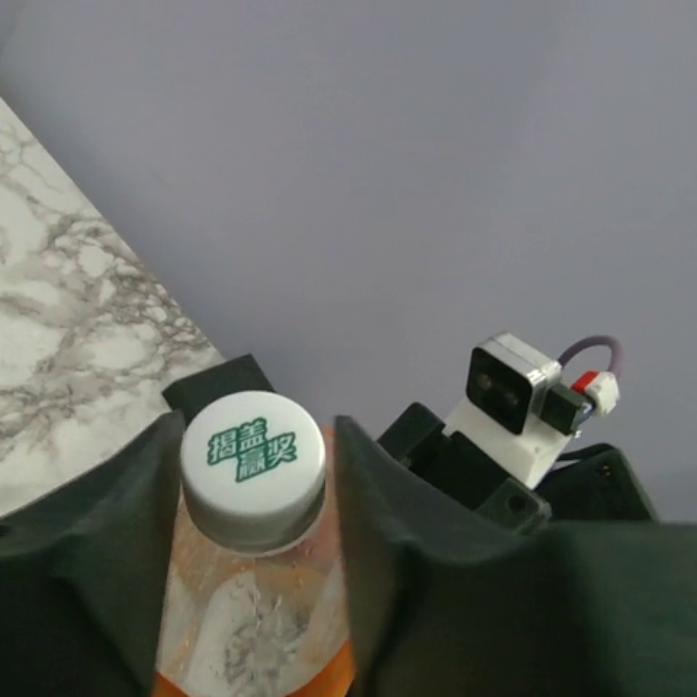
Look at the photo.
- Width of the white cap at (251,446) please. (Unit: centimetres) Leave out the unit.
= 2.8
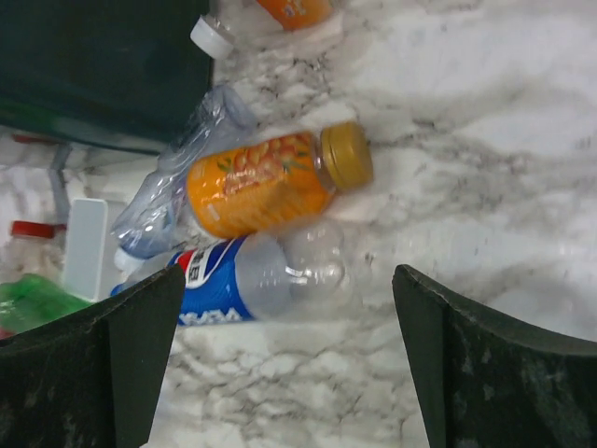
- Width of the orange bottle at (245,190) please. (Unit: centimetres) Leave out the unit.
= 5.0
